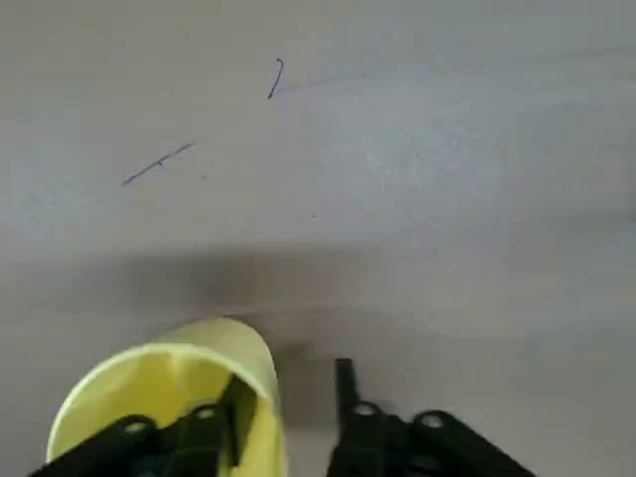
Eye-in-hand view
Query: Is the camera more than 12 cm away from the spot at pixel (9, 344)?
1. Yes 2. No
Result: 1.
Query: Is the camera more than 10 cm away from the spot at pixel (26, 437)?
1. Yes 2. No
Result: 1.
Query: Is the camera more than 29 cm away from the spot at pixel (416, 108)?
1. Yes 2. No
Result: 2.
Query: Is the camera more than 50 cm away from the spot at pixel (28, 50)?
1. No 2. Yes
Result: 1.
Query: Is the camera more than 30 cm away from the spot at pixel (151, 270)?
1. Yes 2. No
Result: 2.
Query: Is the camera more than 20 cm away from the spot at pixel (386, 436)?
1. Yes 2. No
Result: 2.
